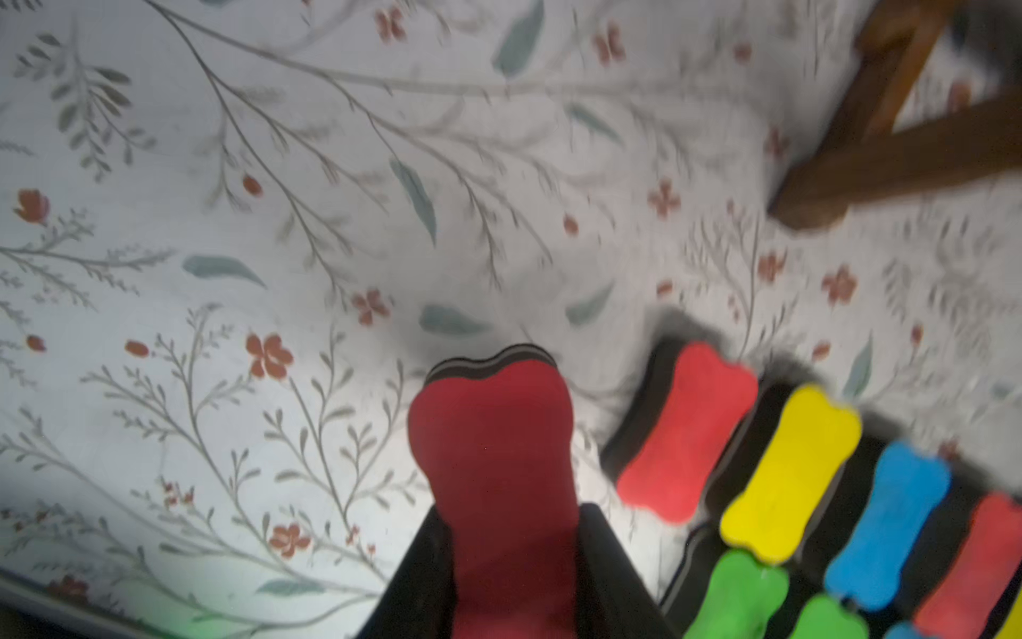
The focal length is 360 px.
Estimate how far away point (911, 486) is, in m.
0.156
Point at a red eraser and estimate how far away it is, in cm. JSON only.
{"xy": [711, 395], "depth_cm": 14.3}
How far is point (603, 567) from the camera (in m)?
0.071
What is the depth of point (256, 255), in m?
0.143
